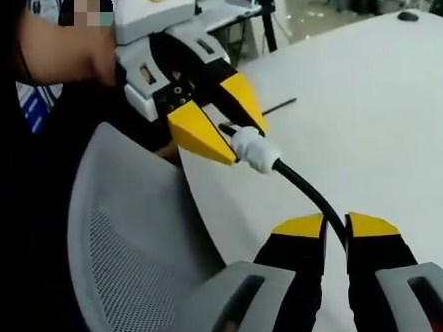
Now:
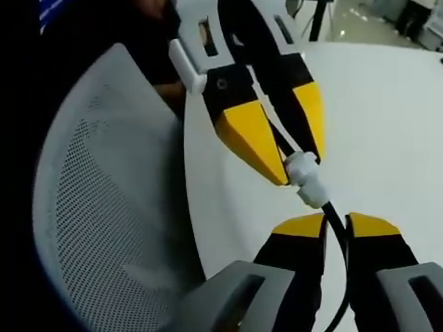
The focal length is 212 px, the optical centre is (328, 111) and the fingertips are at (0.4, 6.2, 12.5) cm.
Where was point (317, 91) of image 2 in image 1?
[244, 78]
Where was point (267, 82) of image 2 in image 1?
[203, 89]
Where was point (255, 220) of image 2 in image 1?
[261, 219]
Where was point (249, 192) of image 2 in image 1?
[249, 197]
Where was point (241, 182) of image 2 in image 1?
[240, 191]
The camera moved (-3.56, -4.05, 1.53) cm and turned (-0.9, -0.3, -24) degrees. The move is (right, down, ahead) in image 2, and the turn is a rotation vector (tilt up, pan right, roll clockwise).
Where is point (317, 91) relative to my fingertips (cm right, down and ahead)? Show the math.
Match in image 1: (244, 78)
Lens distortion: too large to triangulate
Estimated depth ≈ 13.2 cm
Right of the camera = (x - centre x) × depth / focal length = (317 - 328) × 13.2 / 212 = -0.7 cm
Down from the camera = (y - centre y) × depth / focal length = (91 - 111) × 13.2 / 212 = -1.2 cm
From the fingertips = (right, down, depth) - fingertips = (-0.7, -1.2, 13.2) - (0.4, 6.2, 12.5) = (-1.1, -7.4, 0.7) cm
Between the fingers? no
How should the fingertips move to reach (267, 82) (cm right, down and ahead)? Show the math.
Match in image 1: (203, 89)
Lens distortion: too large to triangulate
Estimated depth ≈ 13.2 cm
Right of the camera = (x - centre x) × depth / focal length = (267 - 328) × 13.2 / 212 = -3.8 cm
Down from the camera = (y - centre y) × depth / focal length = (82 - 111) × 13.2 / 212 = -1.8 cm
From the fingertips = (right, down, depth) - fingertips = (-3.8, -1.8, 13.2) - (0.4, 6.2, 12.5) = (-4.2, -8.0, 0.7) cm
Between the fingers? no
